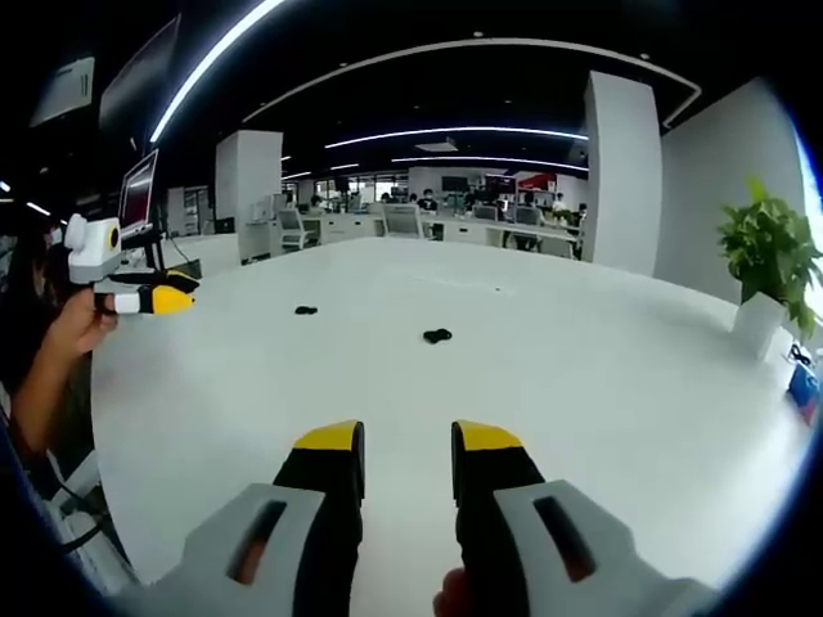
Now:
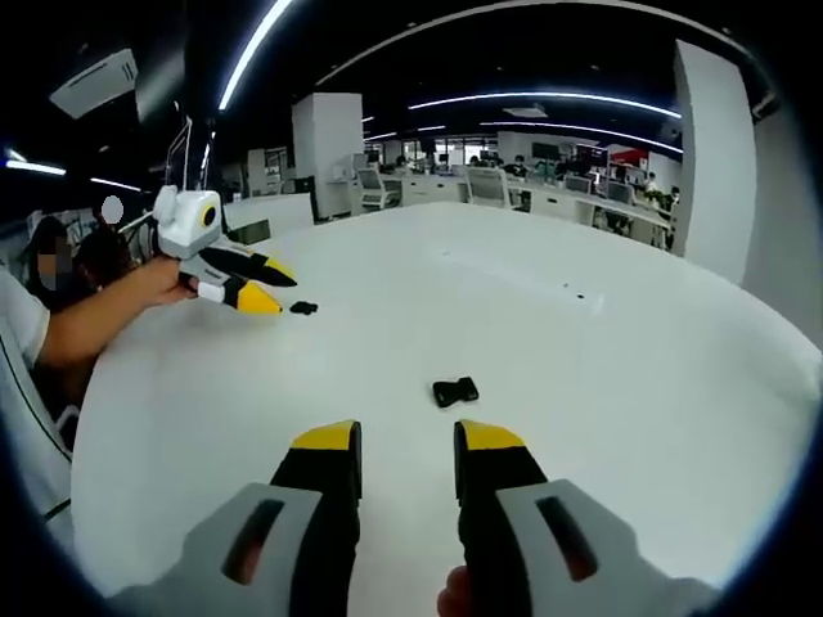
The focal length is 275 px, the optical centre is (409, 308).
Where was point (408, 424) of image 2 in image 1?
[417, 355]
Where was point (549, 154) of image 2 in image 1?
[458, 186]
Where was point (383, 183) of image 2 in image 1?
[303, 222]
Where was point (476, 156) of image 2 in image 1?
[387, 192]
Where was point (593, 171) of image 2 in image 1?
[501, 199]
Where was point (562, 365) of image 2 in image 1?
[495, 322]
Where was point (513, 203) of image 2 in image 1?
[426, 236]
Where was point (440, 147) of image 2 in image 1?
[352, 185]
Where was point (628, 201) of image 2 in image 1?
[536, 222]
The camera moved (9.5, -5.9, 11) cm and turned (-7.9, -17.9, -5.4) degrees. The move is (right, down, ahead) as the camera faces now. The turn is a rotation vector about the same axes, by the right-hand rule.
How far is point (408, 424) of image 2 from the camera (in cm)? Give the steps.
Match in image 1: (417, 355)
Lens distortion: too large to triangulate
Estimated depth ~ 16.4 cm
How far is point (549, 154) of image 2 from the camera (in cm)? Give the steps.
Match in image 1: (458, 186)
Lens distortion: too large to triangulate
Estimated depth ~ 379.7 cm
